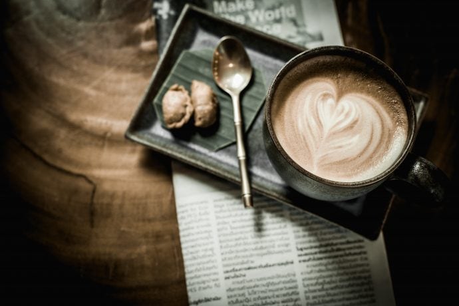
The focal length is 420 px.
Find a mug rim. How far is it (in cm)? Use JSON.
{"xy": [360, 58], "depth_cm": 26.2}
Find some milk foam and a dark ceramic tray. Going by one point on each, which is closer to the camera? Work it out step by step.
Milk foam: pixel (342, 127), depth ≈ 26.5 cm
Dark ceramic tray: pixel (259, 164), depth ≈ 31.6 cm
Comparison: 26.5 < 31.6
Closer to the camera: milk foam
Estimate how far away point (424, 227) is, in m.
0.333
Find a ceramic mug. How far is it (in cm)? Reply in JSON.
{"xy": [344, 128], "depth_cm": 26.5}
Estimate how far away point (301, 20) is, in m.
0.351
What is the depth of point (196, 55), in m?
0.330
